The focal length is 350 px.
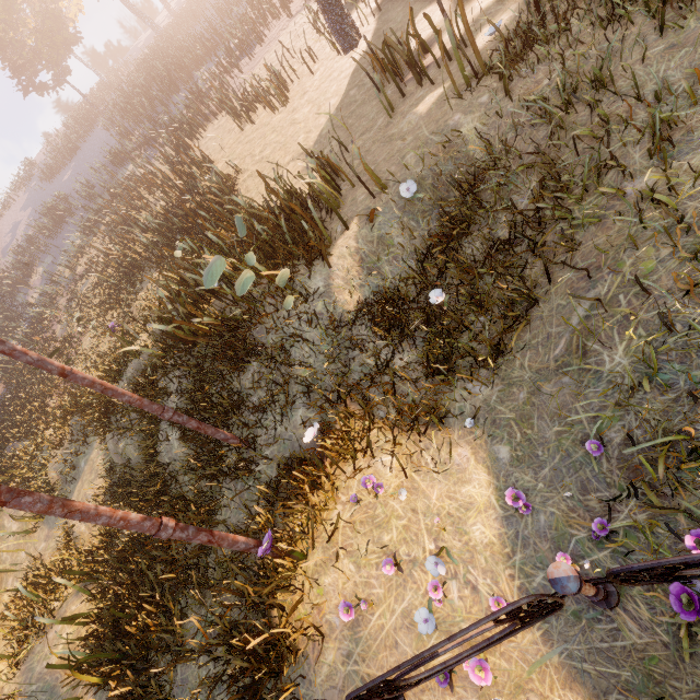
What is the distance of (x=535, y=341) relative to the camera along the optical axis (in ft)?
12.7

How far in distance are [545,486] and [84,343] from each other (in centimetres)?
1885

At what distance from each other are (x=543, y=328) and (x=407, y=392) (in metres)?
1.90

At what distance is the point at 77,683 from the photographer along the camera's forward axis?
671 centimetres

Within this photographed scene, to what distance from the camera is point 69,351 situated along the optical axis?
1630cm

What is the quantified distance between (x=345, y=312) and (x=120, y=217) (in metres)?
19.1

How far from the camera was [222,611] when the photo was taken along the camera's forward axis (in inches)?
192

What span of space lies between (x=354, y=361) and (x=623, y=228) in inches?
141

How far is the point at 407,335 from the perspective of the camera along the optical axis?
4.96 metres

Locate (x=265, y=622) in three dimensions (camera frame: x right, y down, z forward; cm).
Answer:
(-103, 332, 426)

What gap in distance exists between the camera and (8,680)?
743 centimetres

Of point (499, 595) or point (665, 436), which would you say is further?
point (499, 595)

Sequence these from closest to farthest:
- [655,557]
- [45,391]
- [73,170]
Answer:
1. [655,557]
2. [45,391]
3. [73,170]

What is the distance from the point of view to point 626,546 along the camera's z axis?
2830 mm

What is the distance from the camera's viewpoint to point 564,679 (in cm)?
266

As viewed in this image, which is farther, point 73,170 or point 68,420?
point 73,170

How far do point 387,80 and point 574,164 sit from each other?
759 centimetres

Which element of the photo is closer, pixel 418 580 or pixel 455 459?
pixel 418 580

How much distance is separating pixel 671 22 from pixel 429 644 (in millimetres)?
6281

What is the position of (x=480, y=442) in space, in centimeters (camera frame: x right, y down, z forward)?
(149, 105, 398)

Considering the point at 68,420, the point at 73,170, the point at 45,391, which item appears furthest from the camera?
the point at 73,170

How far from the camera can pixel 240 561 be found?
16.6ft

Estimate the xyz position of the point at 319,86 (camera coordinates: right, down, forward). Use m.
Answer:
(-1.07, -9.36, 12.45)
